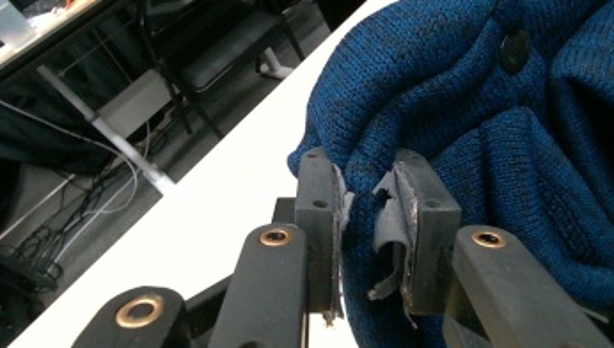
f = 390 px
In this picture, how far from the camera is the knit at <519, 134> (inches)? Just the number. 3
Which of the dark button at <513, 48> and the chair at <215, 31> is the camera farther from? chair
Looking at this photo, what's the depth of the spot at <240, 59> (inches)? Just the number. 49
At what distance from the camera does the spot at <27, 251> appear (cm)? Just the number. 187
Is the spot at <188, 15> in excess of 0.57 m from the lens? Yes.
